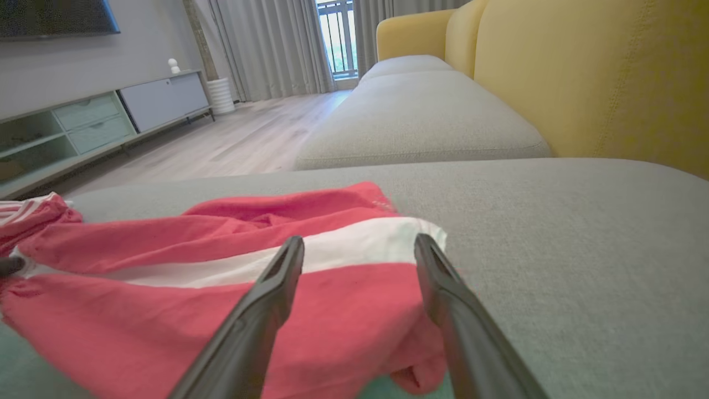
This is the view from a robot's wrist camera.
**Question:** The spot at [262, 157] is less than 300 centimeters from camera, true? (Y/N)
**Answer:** Y.

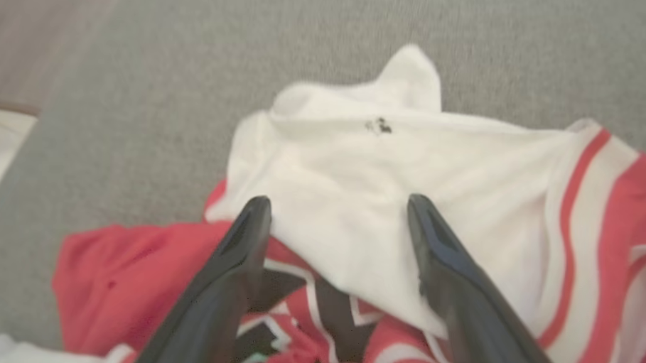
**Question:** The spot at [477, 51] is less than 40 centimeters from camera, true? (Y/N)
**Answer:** Y.

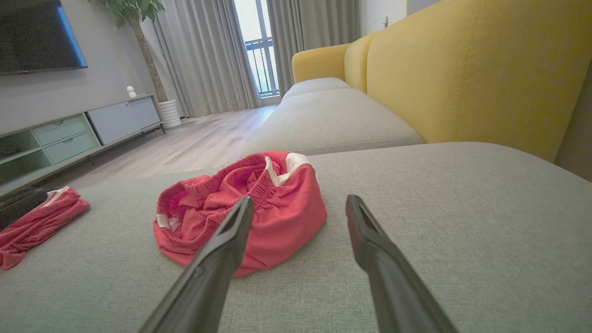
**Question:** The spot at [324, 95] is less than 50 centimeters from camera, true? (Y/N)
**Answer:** N.

